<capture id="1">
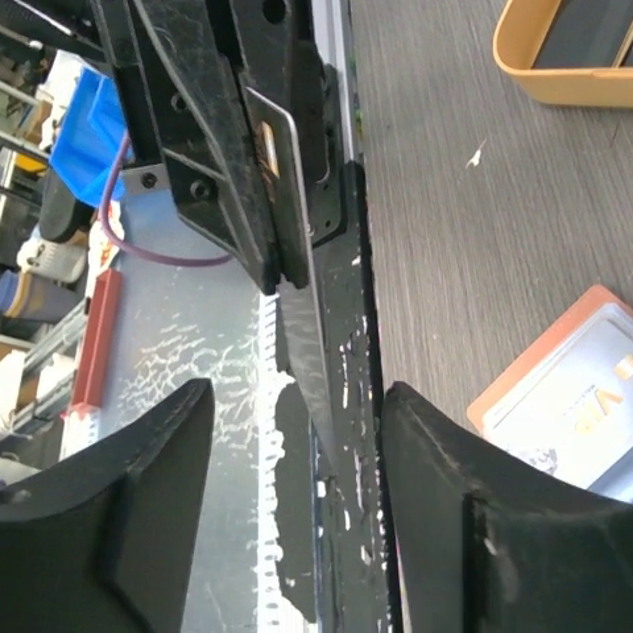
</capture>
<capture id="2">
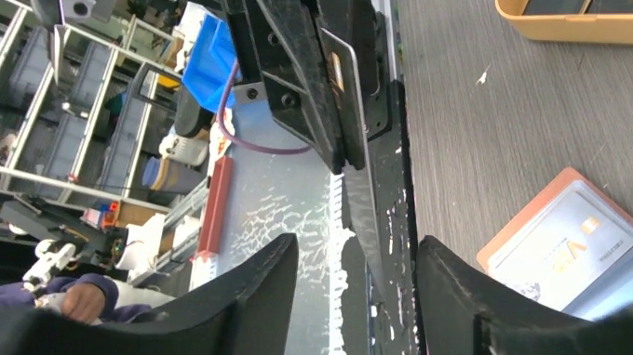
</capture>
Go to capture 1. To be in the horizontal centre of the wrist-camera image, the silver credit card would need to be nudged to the left.
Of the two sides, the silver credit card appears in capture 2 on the right.
